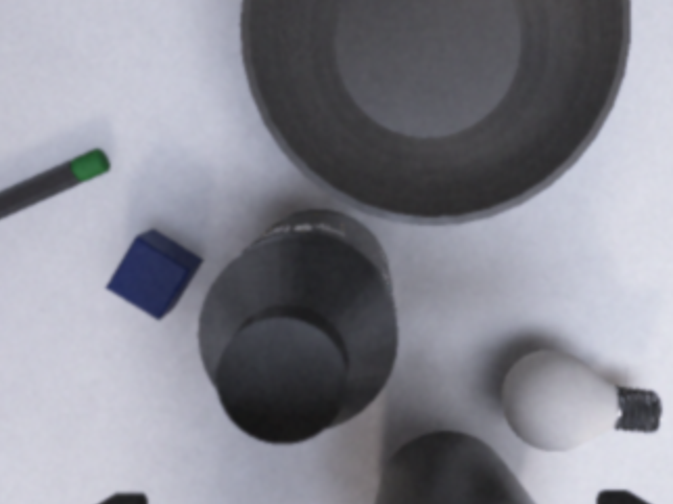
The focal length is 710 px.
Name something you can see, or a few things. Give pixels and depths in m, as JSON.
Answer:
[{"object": "bottle", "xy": [299, 325], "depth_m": 0.161}, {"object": "bowl", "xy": [435, 24], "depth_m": 0.263}, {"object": "block", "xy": [153, 272], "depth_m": 0.263}, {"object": "bulb", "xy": [571, 402], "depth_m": 0.249}]

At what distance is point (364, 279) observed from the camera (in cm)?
19.3

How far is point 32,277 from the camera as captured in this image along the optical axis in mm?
289

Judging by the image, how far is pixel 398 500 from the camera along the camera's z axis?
0.24m

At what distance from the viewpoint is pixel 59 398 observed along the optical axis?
0.30 meters

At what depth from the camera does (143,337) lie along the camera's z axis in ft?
0.95

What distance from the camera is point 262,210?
0.921ft

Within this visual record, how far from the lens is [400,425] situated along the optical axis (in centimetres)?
29.2

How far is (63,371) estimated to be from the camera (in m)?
0.29
